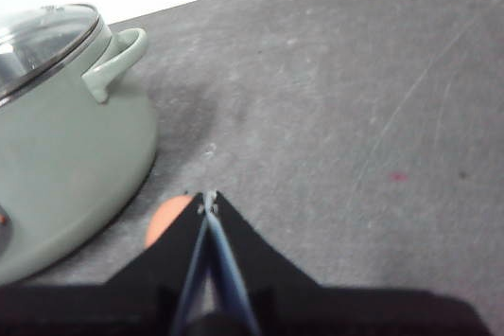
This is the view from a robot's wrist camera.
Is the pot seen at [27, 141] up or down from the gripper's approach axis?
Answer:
It's down.
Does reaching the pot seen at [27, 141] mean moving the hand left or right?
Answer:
The pot seen at [27, 141]? left.
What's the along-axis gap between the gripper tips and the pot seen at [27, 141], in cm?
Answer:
13.6 centimeters more.
